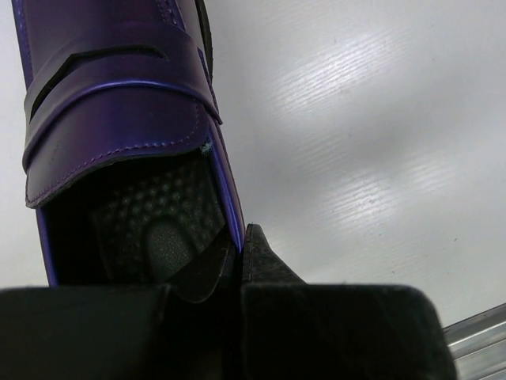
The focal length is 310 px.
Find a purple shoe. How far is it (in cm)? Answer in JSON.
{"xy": [132, 194], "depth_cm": 17.3}
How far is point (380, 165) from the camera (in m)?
0.270
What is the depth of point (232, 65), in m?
0.259
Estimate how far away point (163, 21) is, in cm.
12.3
